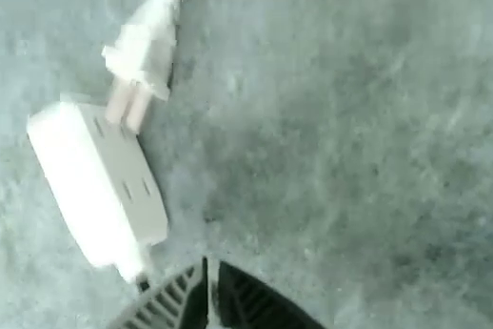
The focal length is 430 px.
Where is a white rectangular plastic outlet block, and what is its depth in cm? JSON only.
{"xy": [91, 160], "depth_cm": 13.8}
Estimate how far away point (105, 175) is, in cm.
13.8
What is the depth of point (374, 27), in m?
0.132
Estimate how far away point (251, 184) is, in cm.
14.8
